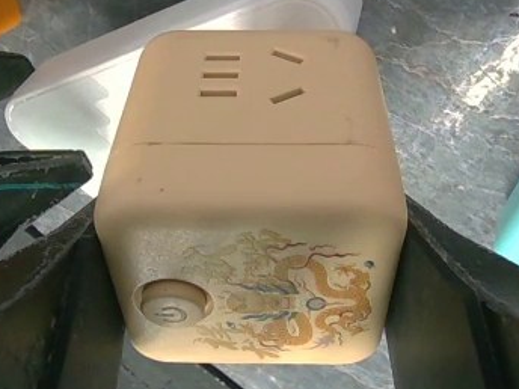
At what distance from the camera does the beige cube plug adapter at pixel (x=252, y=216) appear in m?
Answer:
Approximately 0.101 metres.
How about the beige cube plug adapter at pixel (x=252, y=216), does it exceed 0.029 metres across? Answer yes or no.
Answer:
Yes.
